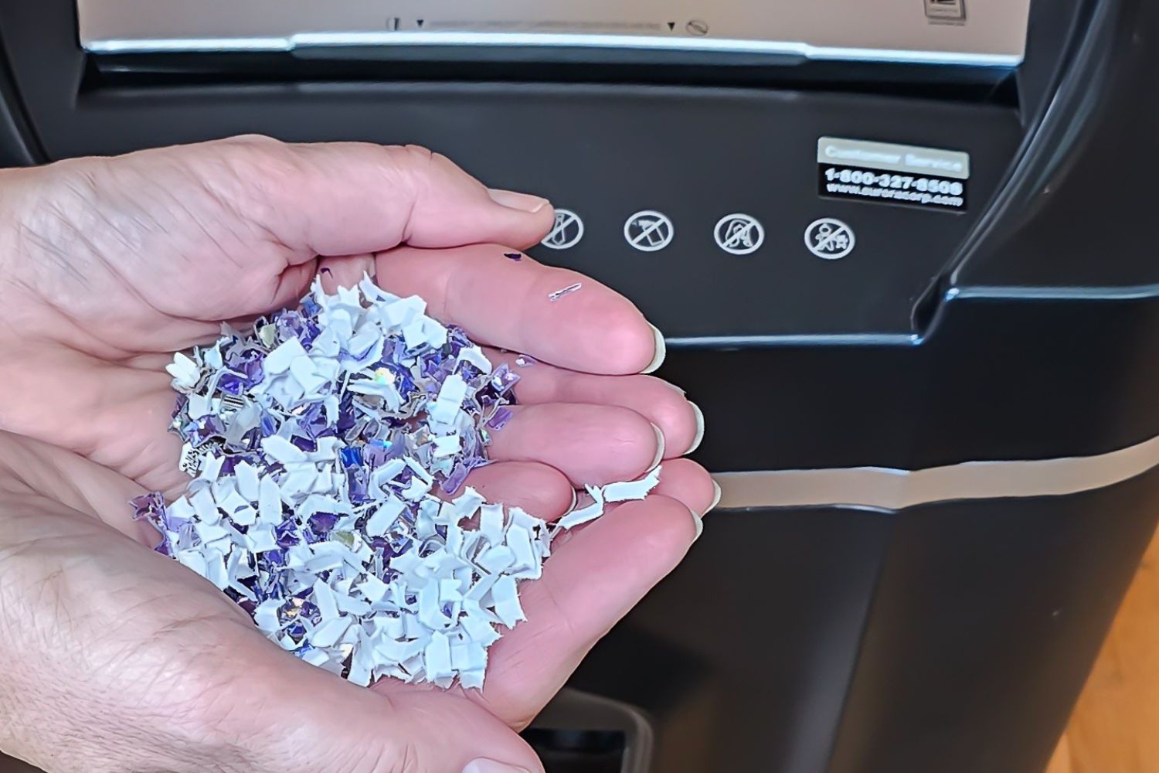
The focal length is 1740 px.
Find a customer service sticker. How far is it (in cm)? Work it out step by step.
Location: (892, 174)
Opposite edges: (817, 164), (968, 182)
Size in the image = √((968 − 817)² + (182 − 164)²) = 152 px
True size ≈ 4.2 cm
Depth = focal length × true size ÷ size in the image = 1740 × 4.2 ÷ 152 = 48.1 cm
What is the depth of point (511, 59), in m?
0.500
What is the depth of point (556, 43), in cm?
49.8
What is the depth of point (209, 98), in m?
0.498
